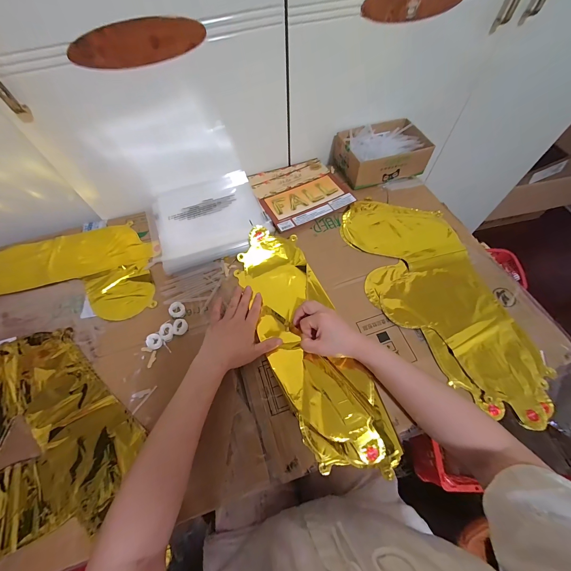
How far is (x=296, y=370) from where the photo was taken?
15.64 inches

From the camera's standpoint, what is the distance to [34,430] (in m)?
0.373

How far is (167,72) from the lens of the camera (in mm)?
438

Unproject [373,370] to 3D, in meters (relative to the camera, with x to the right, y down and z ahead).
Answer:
(0.129, 0.125, 0.379)

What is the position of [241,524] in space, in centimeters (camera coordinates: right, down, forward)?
(-7.3, 39.9, 43.2)

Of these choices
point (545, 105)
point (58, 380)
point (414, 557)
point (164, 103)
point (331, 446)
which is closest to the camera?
point (414, 557)

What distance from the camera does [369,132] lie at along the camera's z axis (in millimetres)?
597

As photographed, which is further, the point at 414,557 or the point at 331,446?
the point at 331,446

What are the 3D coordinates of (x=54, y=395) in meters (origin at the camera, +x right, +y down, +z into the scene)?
(-0.353, 0.167, 0.395)

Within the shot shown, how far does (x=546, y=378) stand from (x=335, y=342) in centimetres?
33.8

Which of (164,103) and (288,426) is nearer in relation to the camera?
(288,426)

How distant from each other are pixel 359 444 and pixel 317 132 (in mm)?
669

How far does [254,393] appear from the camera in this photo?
398 mm

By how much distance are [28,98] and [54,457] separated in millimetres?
531

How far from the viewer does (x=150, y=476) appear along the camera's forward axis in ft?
0.883

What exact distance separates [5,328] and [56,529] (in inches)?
13.91

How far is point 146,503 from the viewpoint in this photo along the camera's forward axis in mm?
256

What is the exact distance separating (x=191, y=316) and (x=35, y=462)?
0.914 ft

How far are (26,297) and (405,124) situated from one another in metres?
0.888

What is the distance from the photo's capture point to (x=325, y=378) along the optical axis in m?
0.392

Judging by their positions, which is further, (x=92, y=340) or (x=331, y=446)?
(x=92, y=340)

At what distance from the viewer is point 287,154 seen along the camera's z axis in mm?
624

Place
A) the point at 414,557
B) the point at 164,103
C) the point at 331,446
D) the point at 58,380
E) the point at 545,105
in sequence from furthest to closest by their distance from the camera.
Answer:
the point at 545,105, the point at 164,103, the point at 58,380, the point at 331,446, the point at 414,557
